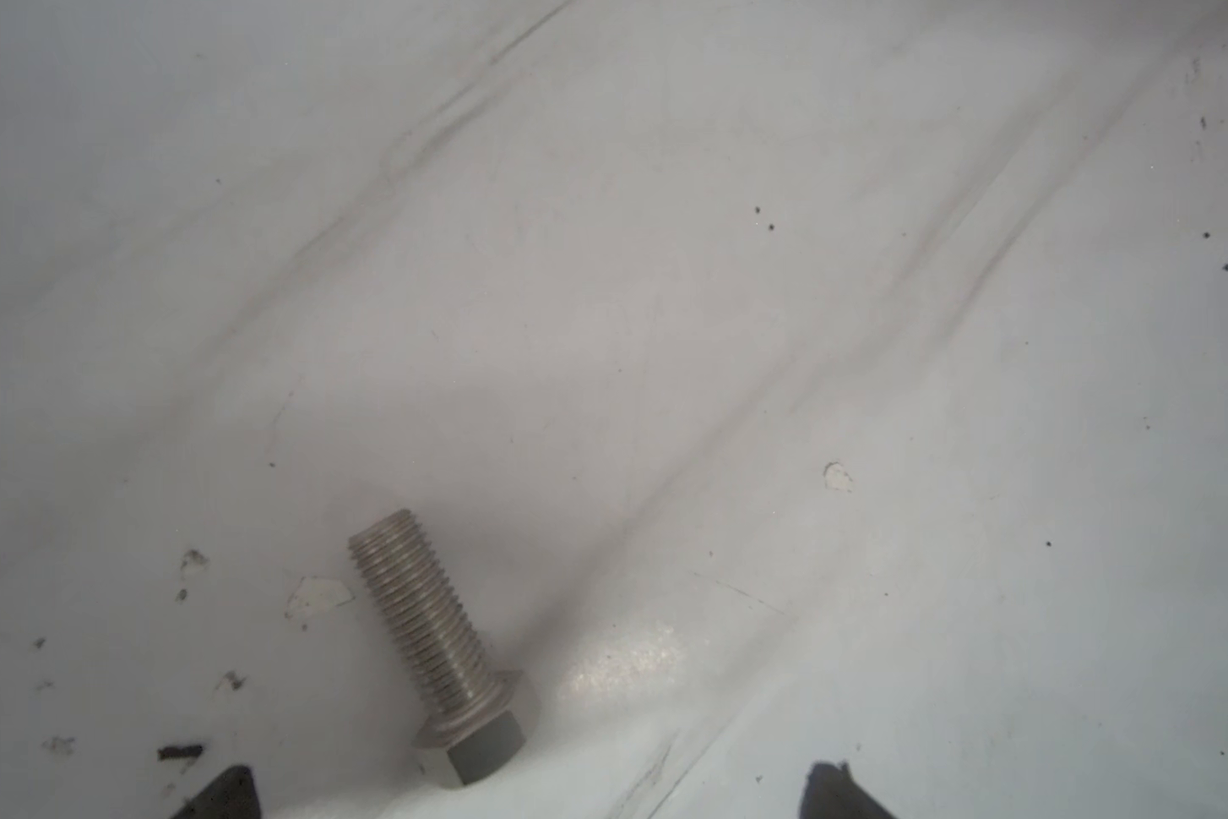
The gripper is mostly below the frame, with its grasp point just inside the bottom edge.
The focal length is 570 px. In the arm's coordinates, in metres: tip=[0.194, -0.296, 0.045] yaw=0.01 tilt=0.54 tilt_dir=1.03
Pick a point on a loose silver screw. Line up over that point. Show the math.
Loose silver screw: pixel (425, 632)
Spot straight below the gripper: (506, 763)
Gap right in the image ~ -0.014 m
Gap up in the image ~ 0.022 m
Image right, in the arm's axes = (cos(yaw), sin(yaw)) = (cos(0.01), sin(0.01)) = (1.000, 0.010)
Image up, in the arm's axes = (-sin(yaw), cos(yaw)) = (-0.010, 1.000)
Move = gap right * image right + gap up * image up = -0.014 * (1.000, 0.010) + 0.022 * (-0.010, 1.000) = (-0.014, 0.022) m
Target = tip + move = (0.194, -0.296) + (-0.014, 0.022) = (0.180, -0.274) m
Length of the move = sqrt((-0.014)**2 + 0.022**2) = 0.026 m
Lined up to begin with (within 0.02 m)? 0.026 >= 0.02, so no
